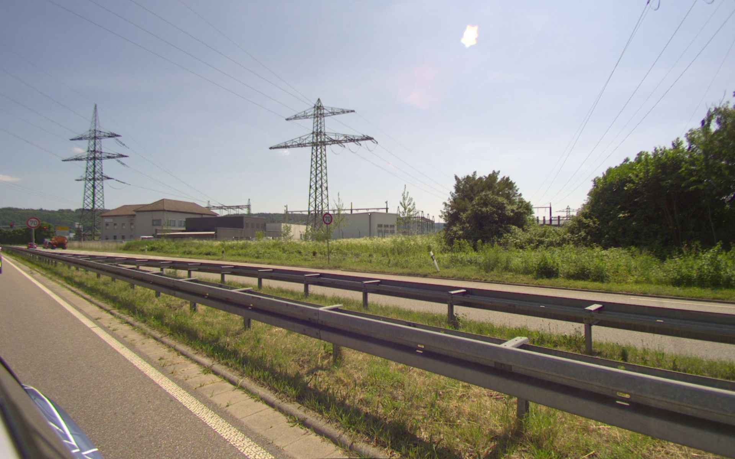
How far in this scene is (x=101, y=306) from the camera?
8068 mm

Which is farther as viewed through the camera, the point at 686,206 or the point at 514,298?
the point at 686,206

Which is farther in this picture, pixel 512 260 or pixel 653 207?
pixel 653 207

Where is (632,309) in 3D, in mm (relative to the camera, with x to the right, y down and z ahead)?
(6339, 1844, 8941)

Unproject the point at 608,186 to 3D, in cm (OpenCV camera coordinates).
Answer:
(1404, -234, 2177)

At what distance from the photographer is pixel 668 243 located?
19.3 metres

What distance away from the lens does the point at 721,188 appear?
16.9 meters

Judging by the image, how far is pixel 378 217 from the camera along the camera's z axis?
38.9 meters

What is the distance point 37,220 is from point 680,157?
126 feet

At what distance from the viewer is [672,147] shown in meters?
19.1

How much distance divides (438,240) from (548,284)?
46.8 feet

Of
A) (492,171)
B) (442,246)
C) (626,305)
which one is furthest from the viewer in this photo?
(492,171)

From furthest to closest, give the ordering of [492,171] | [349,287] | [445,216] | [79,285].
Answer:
1. [492,171]
2. [445,216]
3. [79,285]
4. [349,287]

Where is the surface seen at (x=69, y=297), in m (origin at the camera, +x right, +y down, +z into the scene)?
(-7.32, 1.69, 9.57)

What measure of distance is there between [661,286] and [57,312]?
16.4 m

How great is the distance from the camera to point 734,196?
19.3 m

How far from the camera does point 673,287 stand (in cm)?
1213

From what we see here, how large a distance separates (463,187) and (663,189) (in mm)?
12938

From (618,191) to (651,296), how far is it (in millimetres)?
11814

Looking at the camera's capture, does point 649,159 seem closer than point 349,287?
No

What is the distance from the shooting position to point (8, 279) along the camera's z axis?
14.7m

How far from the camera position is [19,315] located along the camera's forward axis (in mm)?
7495

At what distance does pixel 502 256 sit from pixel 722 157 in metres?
12.0
